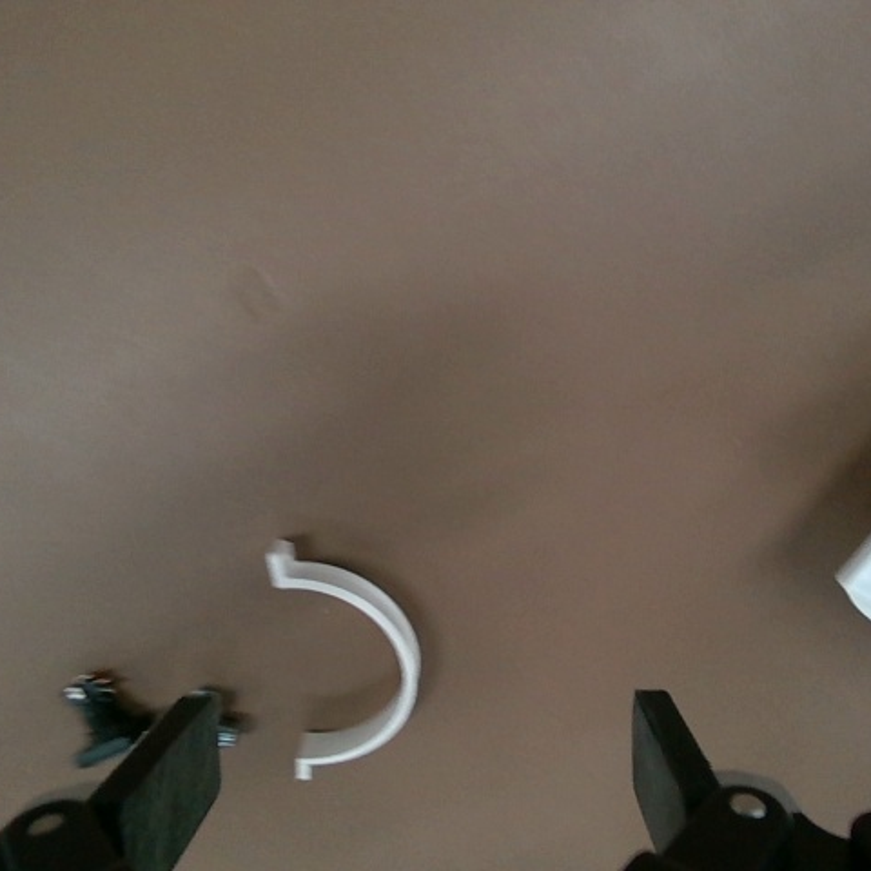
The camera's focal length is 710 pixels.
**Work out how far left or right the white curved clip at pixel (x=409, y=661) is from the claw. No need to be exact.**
0.04m left.

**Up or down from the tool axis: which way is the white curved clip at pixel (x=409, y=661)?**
Down.

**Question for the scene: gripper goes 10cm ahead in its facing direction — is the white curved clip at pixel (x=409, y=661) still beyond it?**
Yes.

